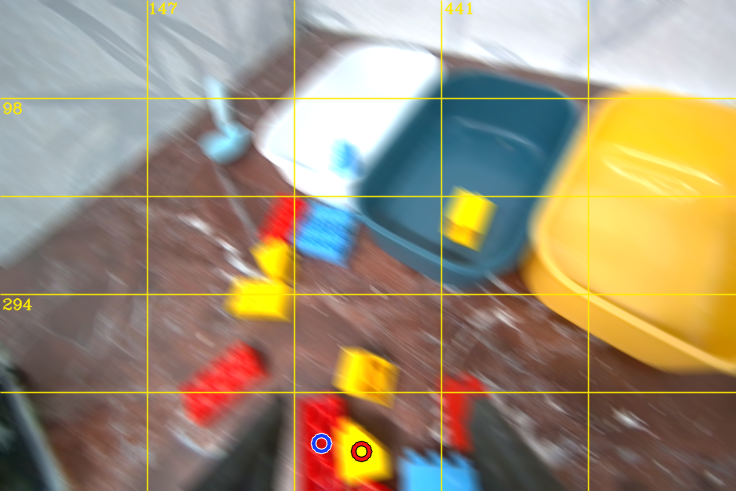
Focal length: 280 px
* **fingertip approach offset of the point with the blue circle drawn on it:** 69 millimetres
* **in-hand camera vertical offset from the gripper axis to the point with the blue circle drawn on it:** Down 138 millimetres
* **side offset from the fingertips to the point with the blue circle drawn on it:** Left 39 millimetres
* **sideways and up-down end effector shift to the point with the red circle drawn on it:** Left 7 millimetres, down 124 millimetres
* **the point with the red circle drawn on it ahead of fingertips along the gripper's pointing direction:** 54 millimetres
